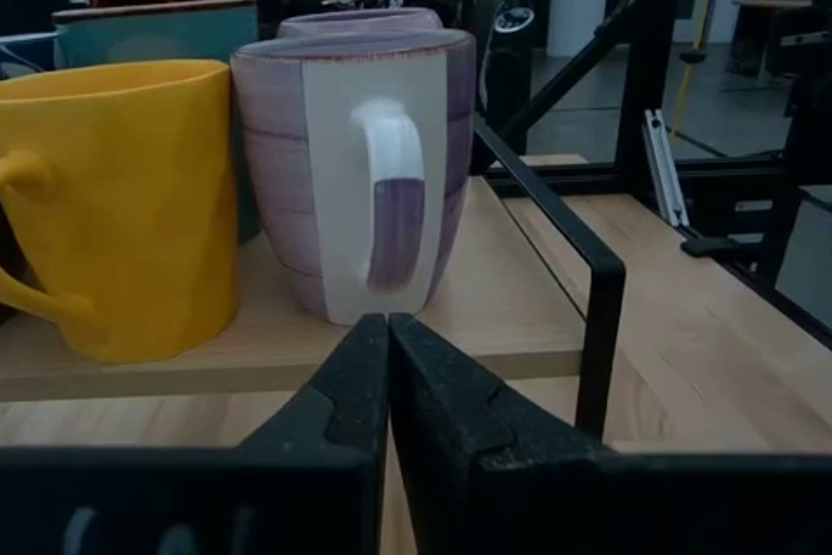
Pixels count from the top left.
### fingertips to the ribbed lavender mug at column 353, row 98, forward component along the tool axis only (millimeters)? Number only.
90

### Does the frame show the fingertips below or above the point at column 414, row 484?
above

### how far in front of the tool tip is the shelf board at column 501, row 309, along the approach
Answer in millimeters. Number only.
113

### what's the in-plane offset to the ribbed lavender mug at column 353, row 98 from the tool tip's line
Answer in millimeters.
7 to the left and 38 up

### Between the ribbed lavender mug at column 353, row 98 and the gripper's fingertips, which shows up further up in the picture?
the ribbed lavender mug at column 353, row 98

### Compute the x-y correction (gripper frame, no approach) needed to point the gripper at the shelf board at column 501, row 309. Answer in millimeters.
54 to the right and 48 down

